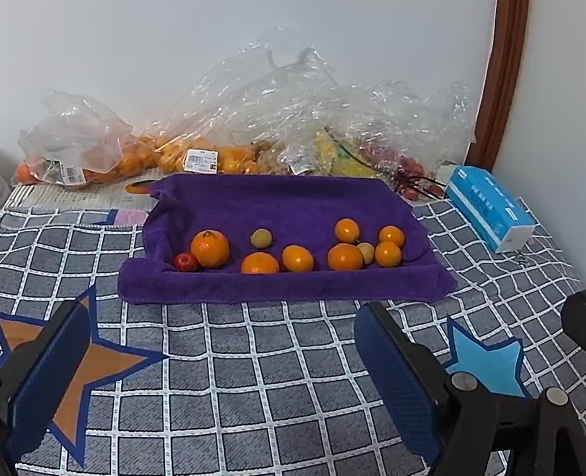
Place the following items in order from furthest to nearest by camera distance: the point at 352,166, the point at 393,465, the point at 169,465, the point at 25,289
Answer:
the point at 352,166 → the point at 25,289 → the point at 393,465 → the point at 169,465

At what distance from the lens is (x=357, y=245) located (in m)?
0.491

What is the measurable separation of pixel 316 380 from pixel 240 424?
82mm

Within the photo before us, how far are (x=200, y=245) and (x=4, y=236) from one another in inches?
10.98

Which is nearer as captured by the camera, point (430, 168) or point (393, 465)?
point (393, 465)

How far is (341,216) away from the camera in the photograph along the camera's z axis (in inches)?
21.11

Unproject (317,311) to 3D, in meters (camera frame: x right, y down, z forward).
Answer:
(0.028, 0.080, 0.399)

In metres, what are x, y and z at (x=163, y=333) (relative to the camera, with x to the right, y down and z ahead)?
(-0.122, 0.094, 0.333)

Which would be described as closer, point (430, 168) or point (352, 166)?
point (352, 166)

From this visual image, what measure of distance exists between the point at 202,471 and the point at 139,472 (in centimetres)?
4.8

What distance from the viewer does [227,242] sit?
16.36 inches

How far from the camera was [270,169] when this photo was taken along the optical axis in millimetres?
582

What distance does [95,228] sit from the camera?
0.431m

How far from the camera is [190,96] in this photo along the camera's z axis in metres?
0.538

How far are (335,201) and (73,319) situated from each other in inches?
19.30

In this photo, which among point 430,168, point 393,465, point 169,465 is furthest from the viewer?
point 430,168

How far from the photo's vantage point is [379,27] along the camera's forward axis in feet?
1.958

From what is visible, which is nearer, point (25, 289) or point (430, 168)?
point (25, 289)

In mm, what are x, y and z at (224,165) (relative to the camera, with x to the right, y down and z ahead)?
(-106, -113, 565)

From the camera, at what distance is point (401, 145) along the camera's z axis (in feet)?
1.952

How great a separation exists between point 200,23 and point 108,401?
556mm

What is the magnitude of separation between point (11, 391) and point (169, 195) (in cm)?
40.0

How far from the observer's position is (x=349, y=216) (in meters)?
0.539
